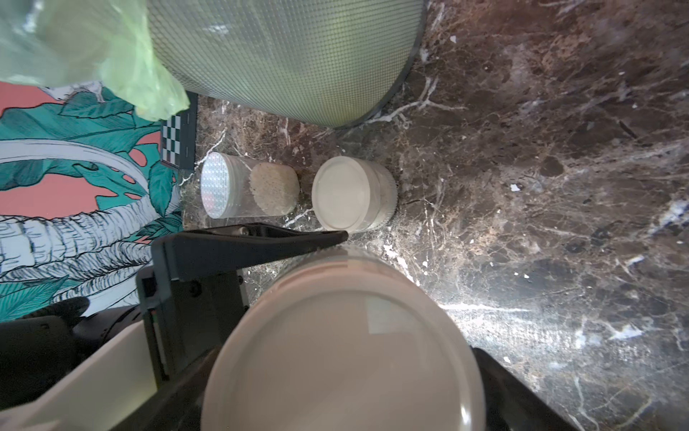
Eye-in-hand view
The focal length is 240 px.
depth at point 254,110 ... 465 mm
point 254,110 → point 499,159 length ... 421 mm
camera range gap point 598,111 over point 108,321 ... 35 mm
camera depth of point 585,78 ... 198 mm
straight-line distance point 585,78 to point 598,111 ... 28 mm
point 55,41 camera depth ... 108 mm
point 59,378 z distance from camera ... 123 mm
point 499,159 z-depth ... 236 mm
